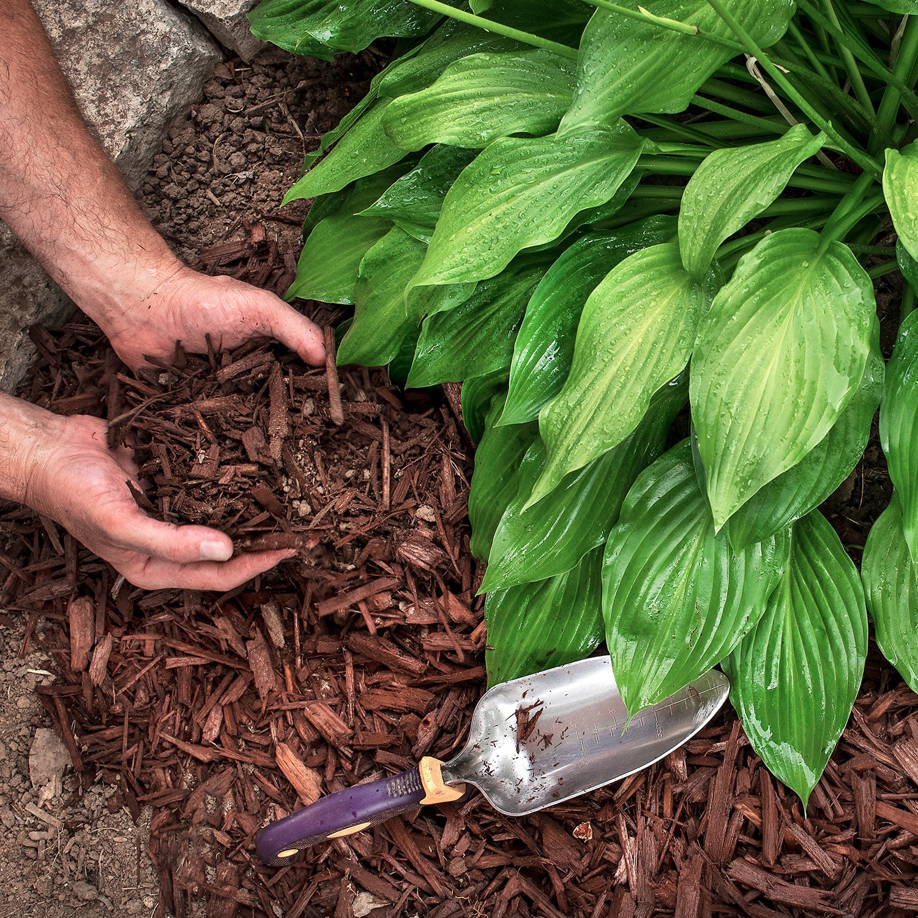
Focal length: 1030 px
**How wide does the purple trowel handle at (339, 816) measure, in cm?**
2.8cm.

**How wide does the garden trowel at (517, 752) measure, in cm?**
8.4cm.

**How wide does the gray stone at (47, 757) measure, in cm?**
2.9cm.

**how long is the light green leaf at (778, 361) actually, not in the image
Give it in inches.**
6.2in.

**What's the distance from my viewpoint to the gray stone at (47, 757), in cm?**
73.1cm.

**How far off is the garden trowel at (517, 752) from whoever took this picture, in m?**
0.676m.

